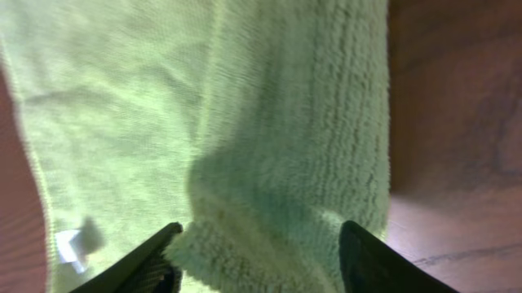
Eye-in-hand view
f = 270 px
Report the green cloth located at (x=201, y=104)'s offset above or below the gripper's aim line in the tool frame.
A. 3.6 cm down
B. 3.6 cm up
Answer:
B. 3.6 cm up
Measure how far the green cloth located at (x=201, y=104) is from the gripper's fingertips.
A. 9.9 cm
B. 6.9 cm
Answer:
B. 6.9 cm
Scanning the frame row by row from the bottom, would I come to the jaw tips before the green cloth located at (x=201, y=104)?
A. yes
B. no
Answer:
A. yes
